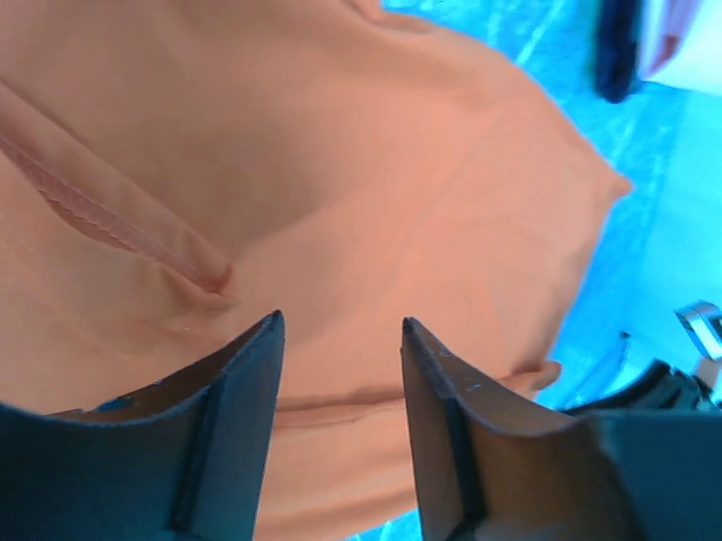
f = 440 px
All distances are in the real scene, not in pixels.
The straight-line distance between the spot at (373, 416) and the spot at (138, 274) is 7.2 inches.
Measured from the camera, the spot at (195, 338) is 7.0 inches away.
The spot at (138, 274) appears at a camera distance of 6.0 inches.
By my estimate, the spot at (373, 416) is 11.2 inches from the camera.
Measured from the camera, the spot at (255, 313) sits behind the spot at (161, 504) by 5.1 inches.
Along the camera's viewing axis, the spot at (696, 321) is 13.1 inches out.
